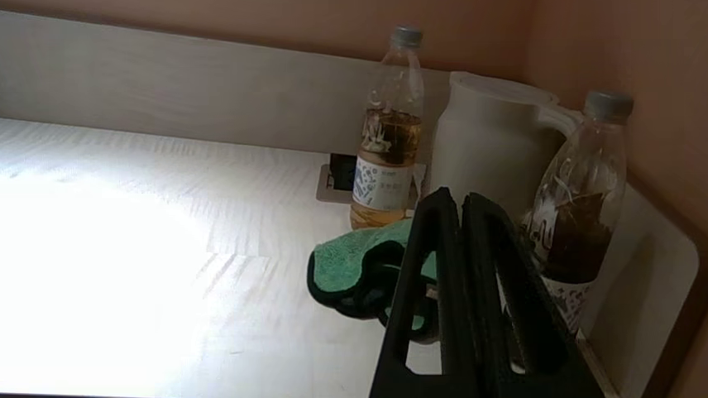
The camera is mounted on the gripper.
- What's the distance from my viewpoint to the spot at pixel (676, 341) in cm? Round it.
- ~36 centimeters
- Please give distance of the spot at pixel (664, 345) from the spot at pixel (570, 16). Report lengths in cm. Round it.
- ~43 centimeters
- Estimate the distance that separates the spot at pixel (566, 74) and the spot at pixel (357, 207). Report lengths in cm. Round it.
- ~30 centimeters
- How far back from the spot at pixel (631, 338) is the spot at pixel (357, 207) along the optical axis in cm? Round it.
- ~21 centimeters
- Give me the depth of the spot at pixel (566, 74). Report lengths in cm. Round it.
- ~63 centimeters
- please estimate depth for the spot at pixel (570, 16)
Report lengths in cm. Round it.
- ~64 centimeters
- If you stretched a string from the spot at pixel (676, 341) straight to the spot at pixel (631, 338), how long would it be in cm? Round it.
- ~4 centimeters
